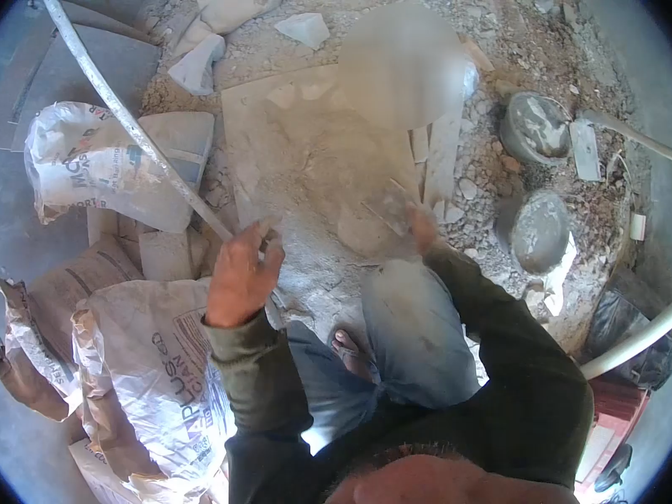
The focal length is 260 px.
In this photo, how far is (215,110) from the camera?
637mm

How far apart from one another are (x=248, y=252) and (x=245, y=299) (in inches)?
1.94

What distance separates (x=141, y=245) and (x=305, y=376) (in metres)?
0.620

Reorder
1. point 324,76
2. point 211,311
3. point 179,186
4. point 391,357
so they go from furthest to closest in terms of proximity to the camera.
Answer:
point 324,76 > point 179,186 > point 391,357 > point 211,311

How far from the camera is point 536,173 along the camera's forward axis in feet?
2.140

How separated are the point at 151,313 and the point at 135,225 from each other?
564 mm

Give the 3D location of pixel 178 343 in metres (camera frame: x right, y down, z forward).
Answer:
(-0.233, 0.138, 0.318)

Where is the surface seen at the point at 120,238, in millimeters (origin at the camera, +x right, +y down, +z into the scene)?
(-732, -41, 653)

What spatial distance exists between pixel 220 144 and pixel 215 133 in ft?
0.146

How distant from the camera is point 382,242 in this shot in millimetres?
681

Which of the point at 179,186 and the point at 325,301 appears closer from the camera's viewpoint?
the point at 179,186

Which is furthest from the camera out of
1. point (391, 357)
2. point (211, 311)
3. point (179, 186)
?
point (179, 186)

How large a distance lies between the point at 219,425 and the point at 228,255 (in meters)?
0.289

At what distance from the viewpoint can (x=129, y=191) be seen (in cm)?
49.3

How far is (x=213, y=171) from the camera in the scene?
0.698m

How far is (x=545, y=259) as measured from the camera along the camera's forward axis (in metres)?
0.554

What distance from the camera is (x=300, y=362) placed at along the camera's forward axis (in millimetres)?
369

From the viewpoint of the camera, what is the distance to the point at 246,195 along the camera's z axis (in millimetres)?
676

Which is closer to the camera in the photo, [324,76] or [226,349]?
[226,349]

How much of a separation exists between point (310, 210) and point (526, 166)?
0.722m

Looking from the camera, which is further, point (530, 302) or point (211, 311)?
point (530, 302)

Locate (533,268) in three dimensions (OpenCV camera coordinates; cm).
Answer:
(54.7, 4.8, 56.2)

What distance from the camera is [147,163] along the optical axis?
0.469 metres
